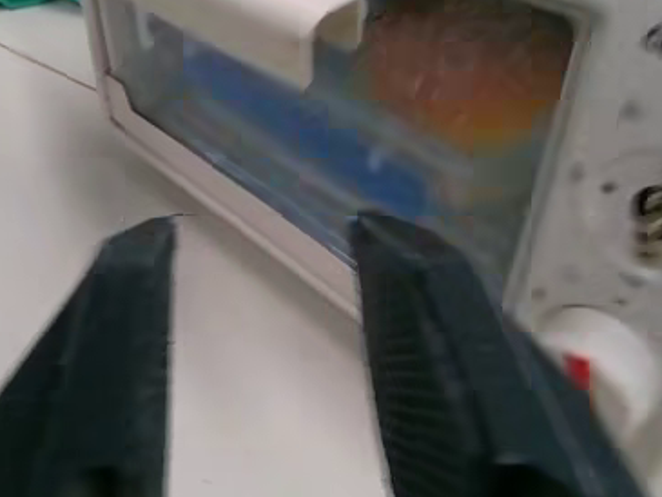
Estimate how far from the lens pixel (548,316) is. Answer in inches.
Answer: approx. 8.7 in
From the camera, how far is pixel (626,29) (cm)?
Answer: approx. 16.3 cm
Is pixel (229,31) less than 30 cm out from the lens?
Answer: yes
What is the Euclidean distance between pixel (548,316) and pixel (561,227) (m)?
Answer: approx. 0.031 m
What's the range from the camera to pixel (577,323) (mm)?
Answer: approx. 209 mm
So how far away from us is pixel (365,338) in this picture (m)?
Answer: approx. 0.095 m
